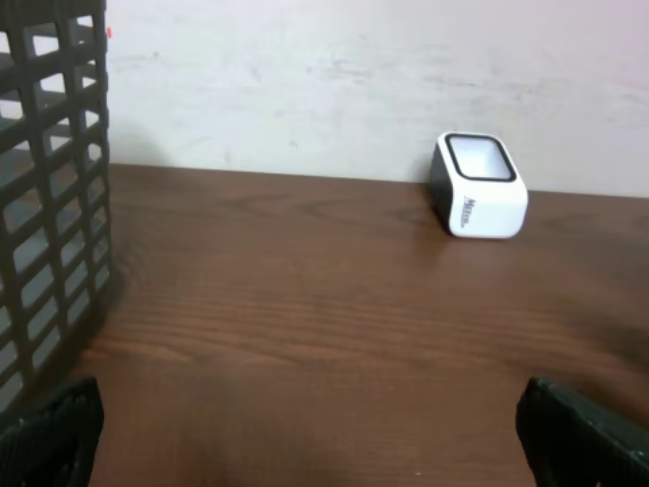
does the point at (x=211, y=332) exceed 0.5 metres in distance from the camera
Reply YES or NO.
NO

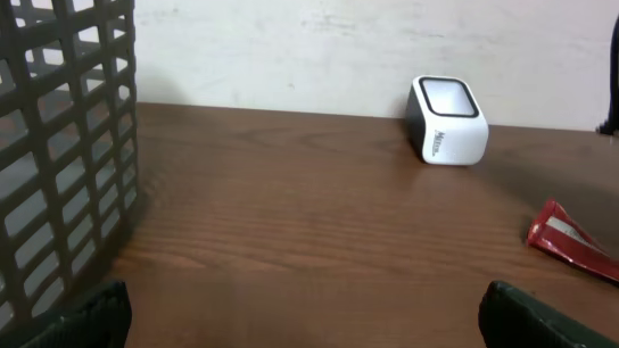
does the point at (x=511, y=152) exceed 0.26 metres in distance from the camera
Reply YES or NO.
YES

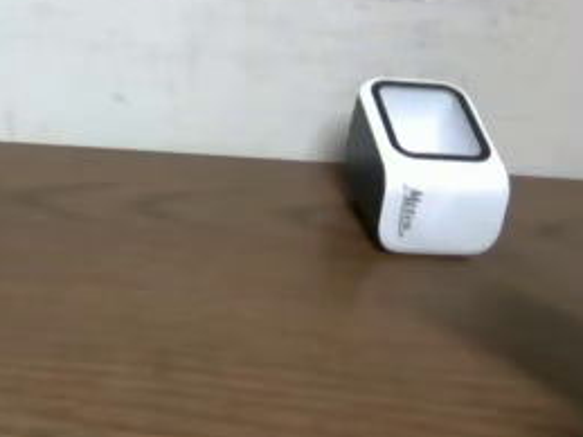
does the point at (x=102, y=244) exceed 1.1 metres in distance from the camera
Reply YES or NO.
NO

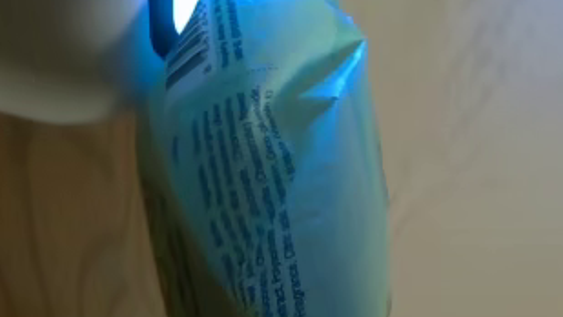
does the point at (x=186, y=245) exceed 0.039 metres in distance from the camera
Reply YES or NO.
YES

